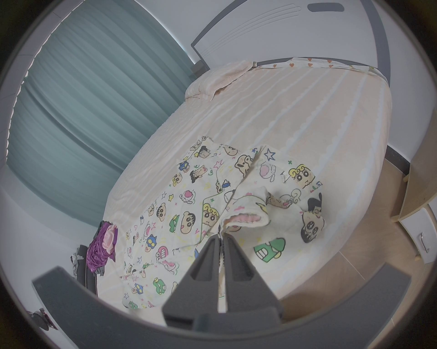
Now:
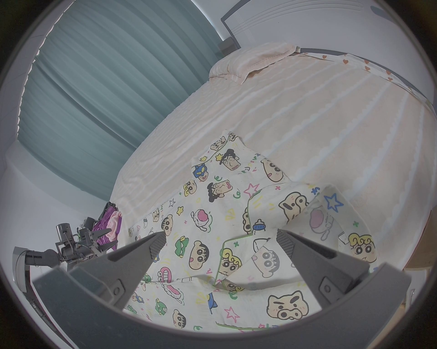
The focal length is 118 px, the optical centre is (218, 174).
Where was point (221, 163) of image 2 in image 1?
[198, 156]
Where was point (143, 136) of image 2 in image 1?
[128, 158]
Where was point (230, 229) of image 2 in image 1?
[208, 194]
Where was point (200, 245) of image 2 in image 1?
[188, 214]
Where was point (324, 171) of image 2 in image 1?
[264, 142]
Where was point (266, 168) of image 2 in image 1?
[226, 150]
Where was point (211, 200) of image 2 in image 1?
[193, 181]
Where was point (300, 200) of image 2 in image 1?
[247, 159]
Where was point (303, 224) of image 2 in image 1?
[255, 176]
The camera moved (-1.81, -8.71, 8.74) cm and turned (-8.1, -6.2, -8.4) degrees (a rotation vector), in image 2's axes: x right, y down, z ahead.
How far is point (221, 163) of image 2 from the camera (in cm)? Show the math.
Match in image 1: (198, 156)
Lens distortion: small
Corrected for the turn = (198, 156) rotated by (8.1, 6.2, 8.4) degrees = (215, 137)
Parallax in y = 137 - 163 = -26 px
Pixels from centre = 137 - 174 = -37 px
Depth = (focal length × move down - pixels from centre × move ahead) / parallax = (118 × (-8.71) - (-37) × 8.74) / (-26) = (-1027.78 - (-323.38)) / (-26) = -704.4 / (-26) = 27.1 cm
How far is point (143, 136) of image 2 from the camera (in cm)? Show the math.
Match in image 1: (128, 158)
Lens distortion: too large to triangulate
Estimated depth ≈ 139.3 cm
